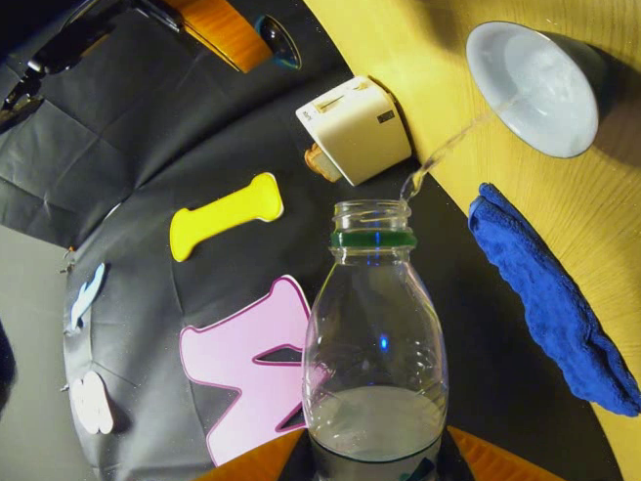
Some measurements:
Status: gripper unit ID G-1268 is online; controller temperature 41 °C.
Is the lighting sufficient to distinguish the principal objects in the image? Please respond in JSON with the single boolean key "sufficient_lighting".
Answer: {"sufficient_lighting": true}
Estimate the camera's range to the teacup @ <535, 87>. Use cm.
Answer: 9.1
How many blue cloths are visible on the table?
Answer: There is one blue cloth visible on the table.
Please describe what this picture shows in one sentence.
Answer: A clear bottle held by a gripper is pouring liquid into a white cup on a light wooden table, with a blue cloth nearby and colourful cutouts against a black background.
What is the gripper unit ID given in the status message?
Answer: The gripper unit ID is G-1268.
